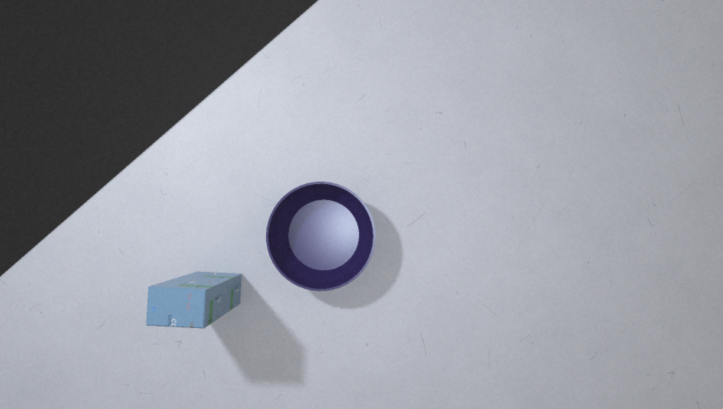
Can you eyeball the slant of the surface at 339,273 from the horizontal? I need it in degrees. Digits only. 63
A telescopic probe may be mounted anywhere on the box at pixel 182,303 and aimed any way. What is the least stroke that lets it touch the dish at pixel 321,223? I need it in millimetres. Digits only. 34
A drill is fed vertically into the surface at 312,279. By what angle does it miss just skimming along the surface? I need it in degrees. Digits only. 24
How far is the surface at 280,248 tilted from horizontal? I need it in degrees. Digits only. 65
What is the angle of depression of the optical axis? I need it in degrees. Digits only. 88
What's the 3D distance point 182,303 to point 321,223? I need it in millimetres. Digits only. 135
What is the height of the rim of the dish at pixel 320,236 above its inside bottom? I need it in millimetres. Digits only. 30
